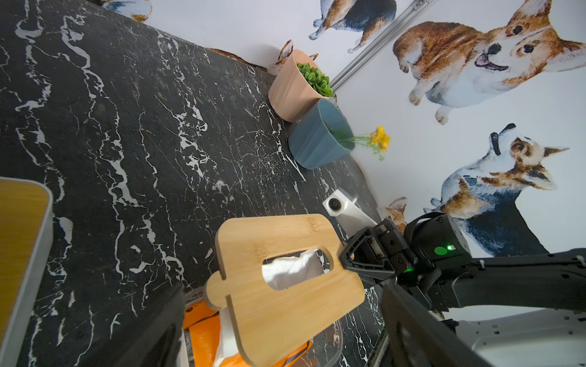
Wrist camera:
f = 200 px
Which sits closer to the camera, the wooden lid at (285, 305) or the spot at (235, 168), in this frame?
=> Going with the wooden lid at (285, 305).
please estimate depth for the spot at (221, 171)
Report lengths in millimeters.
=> Depth: 359 millimeters.
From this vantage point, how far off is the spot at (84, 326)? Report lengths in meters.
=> Depth: 0.186 meters.
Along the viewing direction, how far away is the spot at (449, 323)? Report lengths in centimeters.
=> I'd estimate 45.6 centimeters.
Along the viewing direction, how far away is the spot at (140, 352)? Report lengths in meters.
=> The camera is 0.066 meters from the spot at (140, 352).
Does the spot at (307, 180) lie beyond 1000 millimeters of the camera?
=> nope
